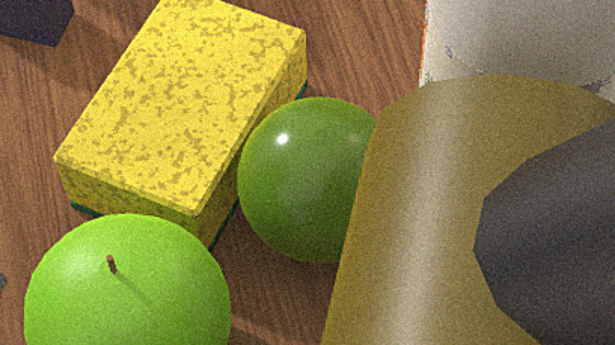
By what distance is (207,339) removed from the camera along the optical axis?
0.453 meters

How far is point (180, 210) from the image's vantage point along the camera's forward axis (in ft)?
1.633

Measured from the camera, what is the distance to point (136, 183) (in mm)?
504

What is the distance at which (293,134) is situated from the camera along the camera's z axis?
482 mm

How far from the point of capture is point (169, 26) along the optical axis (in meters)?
0.548

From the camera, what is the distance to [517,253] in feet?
0.999

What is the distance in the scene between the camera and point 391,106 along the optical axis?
0.372 m

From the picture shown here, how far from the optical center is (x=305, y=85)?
573 mm
